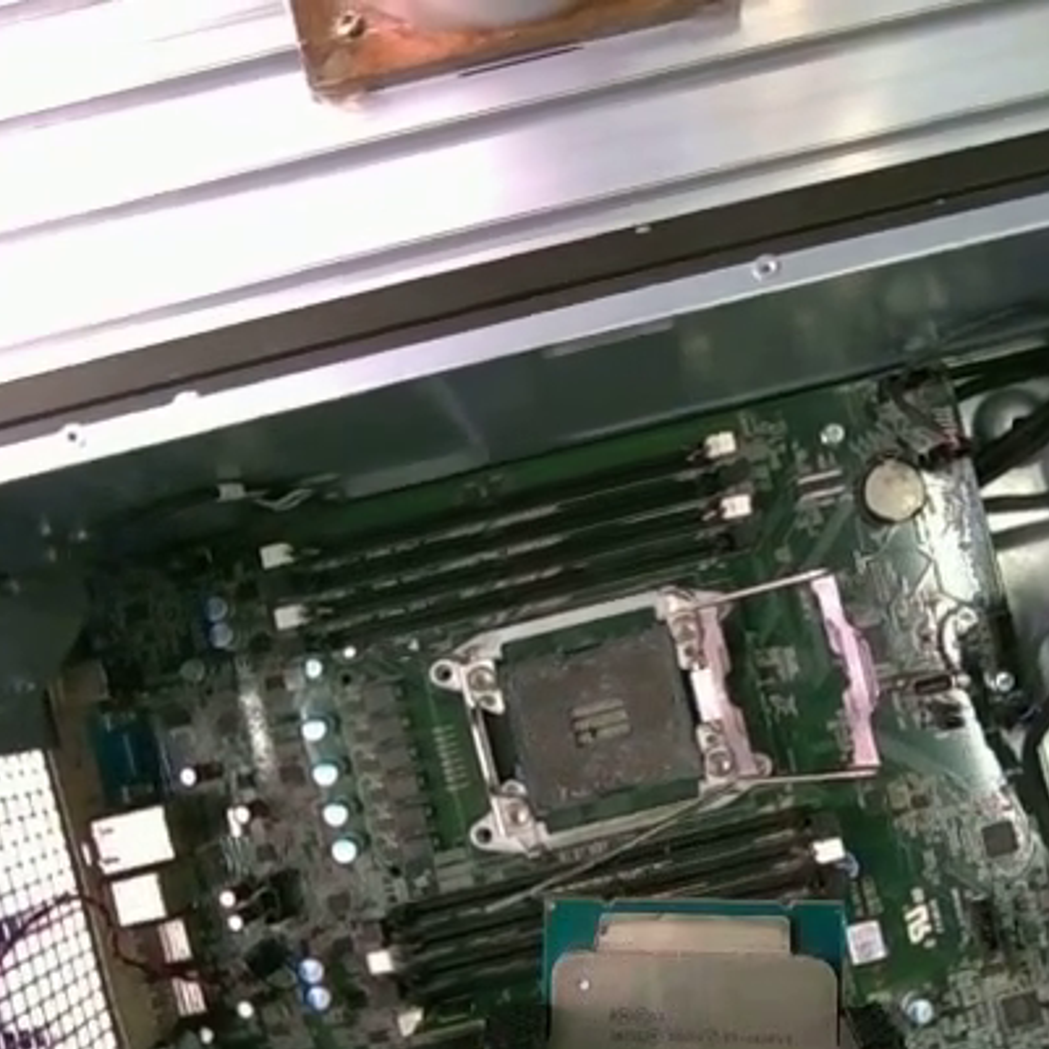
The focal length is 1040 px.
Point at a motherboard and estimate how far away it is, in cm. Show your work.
Position in the image: (684, 660)
Opposite edges: (192, 932), (999, 767)
Size in pixels = √((999 - 192)² + (932 - 767)²) = 824 px
Physical size ≈ 27.5 cm
Depth = focal length × physical size / size in pixels = 1040 × 27.5 / 824 = 34.7 cm
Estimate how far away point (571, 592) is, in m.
0.347
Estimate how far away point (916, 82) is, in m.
0.371
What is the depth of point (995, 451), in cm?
35.9
